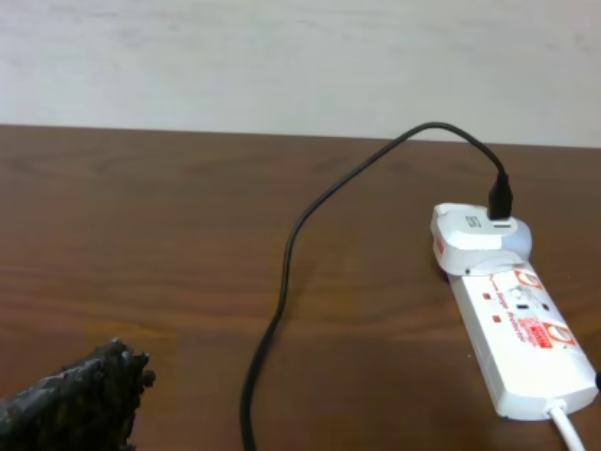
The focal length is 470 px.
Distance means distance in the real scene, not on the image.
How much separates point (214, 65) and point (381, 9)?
209mm

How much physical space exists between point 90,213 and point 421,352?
32.5 centimetres

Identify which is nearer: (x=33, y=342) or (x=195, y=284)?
(x=33, y=342)

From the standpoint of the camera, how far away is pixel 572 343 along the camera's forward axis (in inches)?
10.93

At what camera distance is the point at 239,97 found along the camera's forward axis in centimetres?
59.1

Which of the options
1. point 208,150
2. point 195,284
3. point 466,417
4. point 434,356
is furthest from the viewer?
point 208,150

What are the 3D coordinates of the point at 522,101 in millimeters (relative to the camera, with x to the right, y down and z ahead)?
(286, -160, 567)

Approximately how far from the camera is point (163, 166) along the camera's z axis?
0.536 m

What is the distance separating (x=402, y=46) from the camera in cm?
54.3

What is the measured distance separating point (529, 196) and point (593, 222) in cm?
6.9

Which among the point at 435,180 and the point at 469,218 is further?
the point at 435,180

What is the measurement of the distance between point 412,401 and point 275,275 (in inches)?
5.80

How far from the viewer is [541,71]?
546mm

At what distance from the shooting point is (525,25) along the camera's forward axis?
1.701ft

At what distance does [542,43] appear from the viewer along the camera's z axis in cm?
52.8

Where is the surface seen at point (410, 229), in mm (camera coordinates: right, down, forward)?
(103, 4, 429)

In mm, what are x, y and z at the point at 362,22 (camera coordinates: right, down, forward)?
(73, -237, 532)

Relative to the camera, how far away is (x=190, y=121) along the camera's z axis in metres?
0.613

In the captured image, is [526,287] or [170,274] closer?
[526,287]

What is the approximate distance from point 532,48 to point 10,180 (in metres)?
0.599

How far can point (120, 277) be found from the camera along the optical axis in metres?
0.379

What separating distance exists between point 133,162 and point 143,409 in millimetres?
332

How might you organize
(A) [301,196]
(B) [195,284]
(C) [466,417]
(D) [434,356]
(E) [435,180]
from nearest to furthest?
(C) [466,417] < (D) [434,356] < (B) [195,284] < (A) [301,196] < (E) [435,180]
